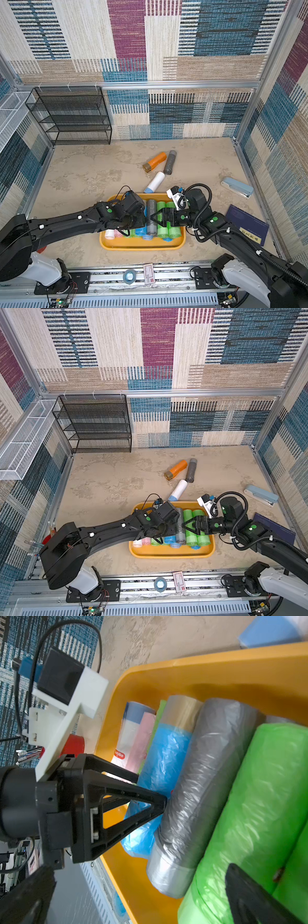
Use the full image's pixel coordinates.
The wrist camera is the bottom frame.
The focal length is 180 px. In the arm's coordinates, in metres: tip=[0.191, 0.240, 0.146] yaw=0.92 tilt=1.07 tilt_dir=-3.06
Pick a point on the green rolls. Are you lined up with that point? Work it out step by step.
Green rolls: pixel (271, 806)
Spot straight below the gripper: (200, 858)
Offset right in the image ≈ 0.051 m
Offset up in the image ≈ 0.032 m
Image right, in the arm's axes = (cos(yaw), sin(yaw)) = (cos(0.92), sin(0.92)) = (0.606, 0.796)
Image up, in the arm's axes = (-sin(yaw), cos(yaw)) = (-0.796, 0.606)
Move = offset right × image right + offset up × image up = 0.051 × (0.606, 0.796) + 0.032 × (-0.796, 0.606) = (0.005, 0.060) m
Target = tip + move = (0.191, 0.240) + (0.005, 0.060) = (0.196, 0.300) m
Length of the move = √(0.005² + 0.060²) = 0.060 m
Lined up (within 0.02 m)? 0.060 ≥ 0.02, so no
